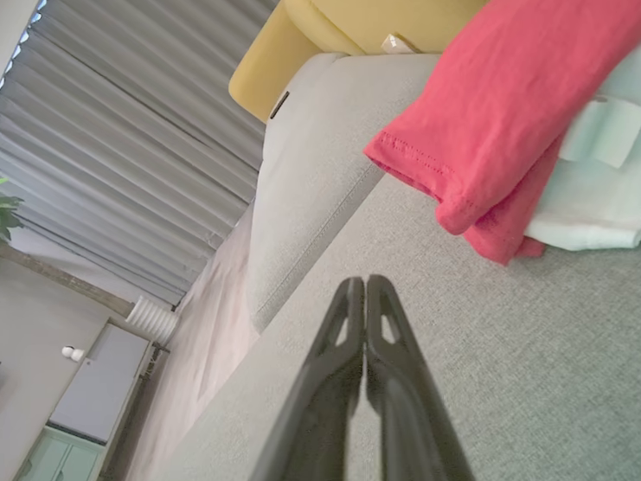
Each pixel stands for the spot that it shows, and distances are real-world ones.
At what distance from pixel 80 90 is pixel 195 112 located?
2.882 ft

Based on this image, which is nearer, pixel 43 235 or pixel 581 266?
pixel 581 266

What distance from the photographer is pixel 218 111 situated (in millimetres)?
3733

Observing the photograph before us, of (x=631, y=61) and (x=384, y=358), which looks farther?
(x=631, y=61)

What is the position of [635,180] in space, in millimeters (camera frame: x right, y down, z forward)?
(128, -25, 162)

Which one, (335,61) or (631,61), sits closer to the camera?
(631,61)

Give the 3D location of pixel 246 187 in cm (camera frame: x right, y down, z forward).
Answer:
(-66.8, -48.2, 396.7)

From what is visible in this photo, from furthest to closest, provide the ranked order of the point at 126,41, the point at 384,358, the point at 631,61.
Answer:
the point at 126,41
the point at 631,61
the point at 384,358

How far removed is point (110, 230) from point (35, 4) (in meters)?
1.816

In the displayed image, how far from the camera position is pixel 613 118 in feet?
0.528

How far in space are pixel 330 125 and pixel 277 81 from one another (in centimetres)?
214.8

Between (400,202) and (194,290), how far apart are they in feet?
12.335

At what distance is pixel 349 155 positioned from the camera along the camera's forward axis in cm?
67.9

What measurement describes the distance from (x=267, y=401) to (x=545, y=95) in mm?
293

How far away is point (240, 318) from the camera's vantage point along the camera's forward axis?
2.123m

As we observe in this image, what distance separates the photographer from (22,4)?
3278 mm

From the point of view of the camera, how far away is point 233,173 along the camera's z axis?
3934mm

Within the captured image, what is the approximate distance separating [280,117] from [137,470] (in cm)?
187.0

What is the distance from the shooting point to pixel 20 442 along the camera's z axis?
244.8 centimetres

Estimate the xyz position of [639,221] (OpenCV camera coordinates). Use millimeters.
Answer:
(128, -8, 159)

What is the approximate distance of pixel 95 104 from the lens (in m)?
3.636

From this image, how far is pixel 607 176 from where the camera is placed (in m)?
0.168

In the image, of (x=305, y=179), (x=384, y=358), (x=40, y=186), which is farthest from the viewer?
(x=40, y=186)
